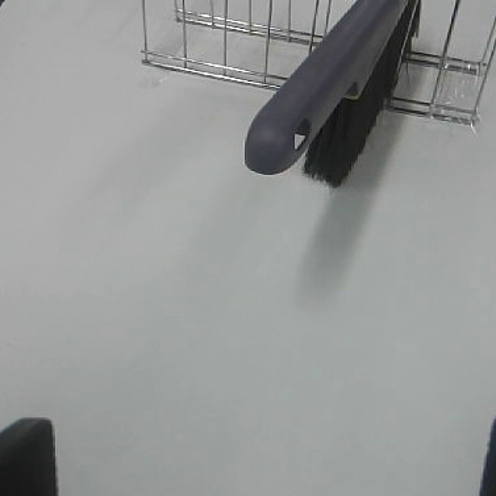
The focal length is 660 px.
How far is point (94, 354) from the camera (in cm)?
39.6
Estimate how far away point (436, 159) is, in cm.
53.2
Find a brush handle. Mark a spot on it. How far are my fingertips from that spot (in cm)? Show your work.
Where the fingertips would meet: at (271, 463), depth ≈ 12.0 cm
Brush handle: at (336, 71), depth ≈ 37.8 cm
Forward = object depth − fingertip depth = 37.8 − 12.0 = 25.8 cm
Right of the fingertips ≈ 3.8 cm
Down from the fingertips ≈ -15.8 cm
Distance = √(forward² + right² + down²) = √(25.8² + 3.8² + (-15.8)²) = 30.5 cm
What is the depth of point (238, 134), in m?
0.538
